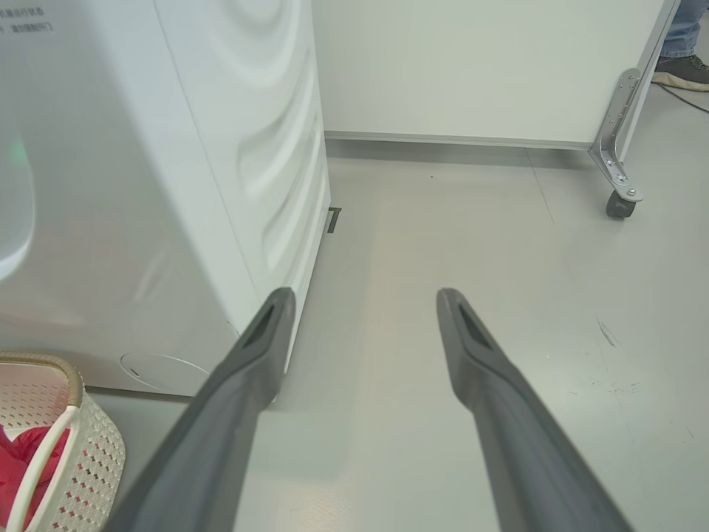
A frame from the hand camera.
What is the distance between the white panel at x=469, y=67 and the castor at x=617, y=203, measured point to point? Just about 39.0 cm.
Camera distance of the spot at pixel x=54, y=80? About 17.9 cm from the camera.
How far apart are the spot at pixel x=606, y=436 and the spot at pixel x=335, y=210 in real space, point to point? Best guess: 59.5 cm.
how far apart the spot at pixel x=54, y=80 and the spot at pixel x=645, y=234 roughly 88.2 cm
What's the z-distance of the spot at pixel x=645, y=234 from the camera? About 70.0 cm from the camera.
